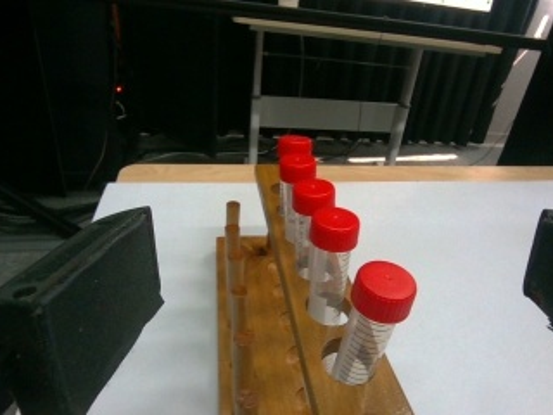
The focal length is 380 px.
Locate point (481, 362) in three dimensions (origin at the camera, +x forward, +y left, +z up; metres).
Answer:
(0.257, -0.147, -0.111)

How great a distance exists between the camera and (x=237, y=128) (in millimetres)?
2275

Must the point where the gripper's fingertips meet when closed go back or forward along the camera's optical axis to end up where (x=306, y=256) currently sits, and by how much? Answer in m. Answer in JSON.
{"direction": "forward", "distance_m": 0.082}

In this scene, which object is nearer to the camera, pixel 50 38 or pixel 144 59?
pixel 50 38

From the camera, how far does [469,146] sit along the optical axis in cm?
252.9

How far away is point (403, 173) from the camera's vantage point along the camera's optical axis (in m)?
0.59

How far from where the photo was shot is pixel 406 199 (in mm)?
467

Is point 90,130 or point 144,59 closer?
point 90,130

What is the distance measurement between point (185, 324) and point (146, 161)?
69.45 inches

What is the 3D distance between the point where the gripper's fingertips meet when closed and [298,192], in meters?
0.07

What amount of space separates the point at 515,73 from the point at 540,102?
1275 mm

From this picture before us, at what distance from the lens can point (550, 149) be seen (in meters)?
1.33

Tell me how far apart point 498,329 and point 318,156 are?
1.90 m

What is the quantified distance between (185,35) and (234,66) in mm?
510

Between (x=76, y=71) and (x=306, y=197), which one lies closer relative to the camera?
(x=306, y=197)

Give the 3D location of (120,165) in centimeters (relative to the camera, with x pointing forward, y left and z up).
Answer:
(149.9, 59.9, 16.4)

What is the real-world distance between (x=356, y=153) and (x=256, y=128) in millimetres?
740

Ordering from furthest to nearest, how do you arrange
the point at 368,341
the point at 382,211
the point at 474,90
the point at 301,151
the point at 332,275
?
the point at 474,90 > the point at 382,211 > the point at 301,151 > the point at 332,275 > the point at 368,341

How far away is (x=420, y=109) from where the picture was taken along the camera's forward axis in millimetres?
2344

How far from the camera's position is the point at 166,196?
0.42 metres

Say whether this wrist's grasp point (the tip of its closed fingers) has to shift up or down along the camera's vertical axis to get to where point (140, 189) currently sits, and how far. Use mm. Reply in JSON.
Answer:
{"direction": "up", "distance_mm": 28}

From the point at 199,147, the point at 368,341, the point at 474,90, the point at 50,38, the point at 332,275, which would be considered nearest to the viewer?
the point at 368,341

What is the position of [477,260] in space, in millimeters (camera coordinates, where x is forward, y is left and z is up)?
(365, -205, -54)

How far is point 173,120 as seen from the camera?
73.14 inches

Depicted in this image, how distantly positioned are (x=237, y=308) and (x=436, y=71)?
2425 millimetres

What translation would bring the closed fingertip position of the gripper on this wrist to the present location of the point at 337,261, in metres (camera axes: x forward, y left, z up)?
(0.046, -0.008, -0.015)

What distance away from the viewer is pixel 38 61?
46.56 inches
